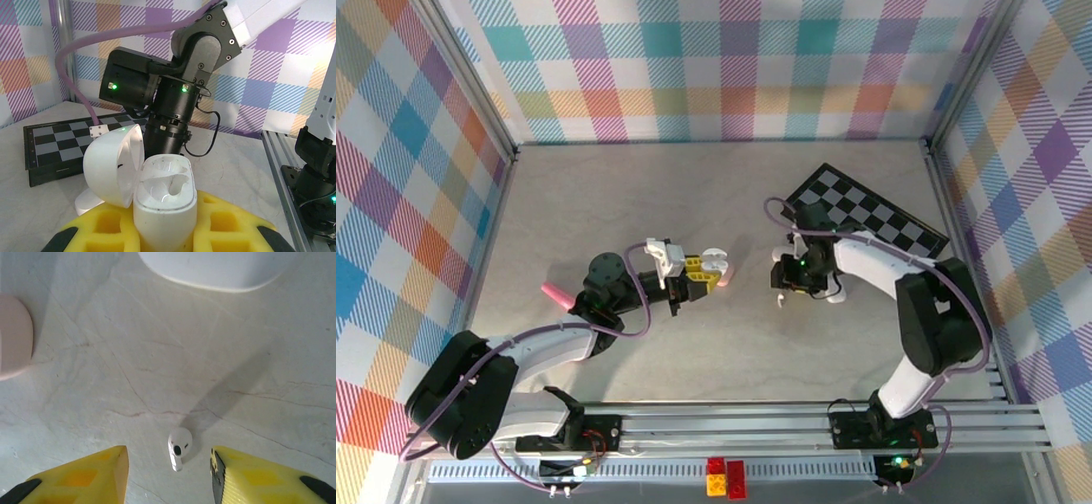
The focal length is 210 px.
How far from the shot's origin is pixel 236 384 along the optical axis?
0.103 m

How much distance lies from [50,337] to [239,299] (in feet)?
0.396

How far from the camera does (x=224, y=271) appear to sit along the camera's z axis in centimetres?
6.8

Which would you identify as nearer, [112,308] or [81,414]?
[112,308]

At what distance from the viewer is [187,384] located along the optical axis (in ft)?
0.370

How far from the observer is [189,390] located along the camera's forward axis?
11.4 cm

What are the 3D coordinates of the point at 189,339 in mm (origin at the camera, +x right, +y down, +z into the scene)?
(12, -20, 105)

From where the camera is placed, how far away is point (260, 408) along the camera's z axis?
10.3 cm

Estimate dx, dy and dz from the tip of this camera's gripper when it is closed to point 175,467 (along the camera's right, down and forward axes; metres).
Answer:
(0.005, 0.021, 0.038)

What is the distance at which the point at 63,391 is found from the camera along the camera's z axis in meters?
0.151

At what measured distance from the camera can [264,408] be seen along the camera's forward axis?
0.102 m

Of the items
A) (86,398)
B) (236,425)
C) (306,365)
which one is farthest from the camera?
(86,398)

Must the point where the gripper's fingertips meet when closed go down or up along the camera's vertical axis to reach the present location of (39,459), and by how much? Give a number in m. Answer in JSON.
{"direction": "down", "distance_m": 0.041}

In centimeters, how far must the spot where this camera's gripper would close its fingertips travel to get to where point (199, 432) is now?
3.3

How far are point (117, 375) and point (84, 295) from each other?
0.051 metres

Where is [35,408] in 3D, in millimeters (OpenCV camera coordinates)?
(-108, 24, 170)

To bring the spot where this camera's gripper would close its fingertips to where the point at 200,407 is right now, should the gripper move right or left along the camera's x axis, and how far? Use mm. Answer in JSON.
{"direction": "right", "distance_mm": 18}

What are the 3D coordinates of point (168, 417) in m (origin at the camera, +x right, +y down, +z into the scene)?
(0.002, 0.023, 0.124)

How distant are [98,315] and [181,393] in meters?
0.066

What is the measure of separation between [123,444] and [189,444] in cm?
5.2

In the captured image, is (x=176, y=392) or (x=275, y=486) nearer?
(x=275, y=486)

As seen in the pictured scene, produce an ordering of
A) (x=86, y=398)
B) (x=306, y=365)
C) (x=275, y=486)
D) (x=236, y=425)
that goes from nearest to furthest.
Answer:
(x=275, y=486), (x=306, y=365), (x=236, y=425), (x=86, y=398)

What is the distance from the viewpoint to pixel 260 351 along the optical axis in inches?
3.72

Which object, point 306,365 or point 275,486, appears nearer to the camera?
point 275,486

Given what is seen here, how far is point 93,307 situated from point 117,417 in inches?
2.80

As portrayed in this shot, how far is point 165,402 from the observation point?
0.400ft

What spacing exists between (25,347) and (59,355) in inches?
0.90
